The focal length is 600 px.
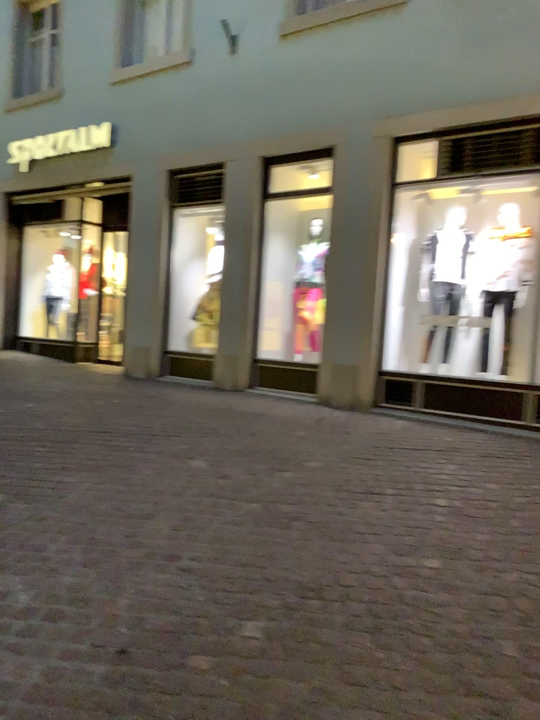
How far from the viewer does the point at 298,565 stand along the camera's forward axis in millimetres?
2688

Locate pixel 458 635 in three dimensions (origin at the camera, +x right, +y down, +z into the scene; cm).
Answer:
(70, 105, 220)

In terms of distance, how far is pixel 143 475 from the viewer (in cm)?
376

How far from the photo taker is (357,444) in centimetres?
455

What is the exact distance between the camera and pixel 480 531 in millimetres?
3070

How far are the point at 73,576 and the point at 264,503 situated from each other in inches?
46.1

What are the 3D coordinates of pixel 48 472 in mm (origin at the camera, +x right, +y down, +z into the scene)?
(-1379, 751, 3717)

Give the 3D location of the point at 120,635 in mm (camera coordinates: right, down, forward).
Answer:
(-530, 1016, 2135)

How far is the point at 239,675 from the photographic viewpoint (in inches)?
76.9

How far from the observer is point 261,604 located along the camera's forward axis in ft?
7.74

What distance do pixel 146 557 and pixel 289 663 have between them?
0.96m

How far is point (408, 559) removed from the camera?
109 inches

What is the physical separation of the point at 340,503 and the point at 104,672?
174 centimetres

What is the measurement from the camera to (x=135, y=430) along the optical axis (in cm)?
473

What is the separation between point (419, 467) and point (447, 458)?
334 mm

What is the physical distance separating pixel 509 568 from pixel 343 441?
2009mm

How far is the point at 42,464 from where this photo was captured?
3.85 metres
